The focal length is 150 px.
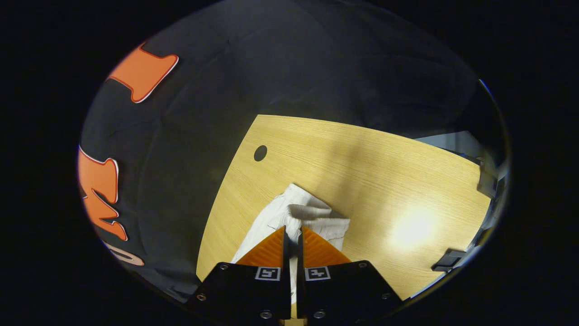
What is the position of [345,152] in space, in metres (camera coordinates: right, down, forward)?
(0.120, -0.035, 0.299)

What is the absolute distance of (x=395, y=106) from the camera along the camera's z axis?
514 mm

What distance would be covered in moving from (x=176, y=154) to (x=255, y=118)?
34.5 cm

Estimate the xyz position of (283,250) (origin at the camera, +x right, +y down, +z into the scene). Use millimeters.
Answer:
(-5, 73, 95)

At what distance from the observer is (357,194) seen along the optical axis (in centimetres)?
25.2

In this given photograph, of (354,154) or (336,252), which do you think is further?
(354,154)

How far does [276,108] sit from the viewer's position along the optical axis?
0.559 meters

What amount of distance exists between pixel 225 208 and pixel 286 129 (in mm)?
354

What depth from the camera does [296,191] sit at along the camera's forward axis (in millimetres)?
307

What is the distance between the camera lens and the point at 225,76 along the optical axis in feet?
1.070

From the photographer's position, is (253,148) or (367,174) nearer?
(367,174)

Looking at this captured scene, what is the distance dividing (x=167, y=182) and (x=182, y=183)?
5.6cm

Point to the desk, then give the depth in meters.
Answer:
[385, 180], 0.231 meters

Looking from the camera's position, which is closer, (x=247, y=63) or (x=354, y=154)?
(x=354, y=154)

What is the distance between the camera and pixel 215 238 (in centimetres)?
42.4

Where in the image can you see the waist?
(312,217)

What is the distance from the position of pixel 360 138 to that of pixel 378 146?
4.7 centimetres

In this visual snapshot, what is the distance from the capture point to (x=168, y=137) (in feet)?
0.942

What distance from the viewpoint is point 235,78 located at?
353mm
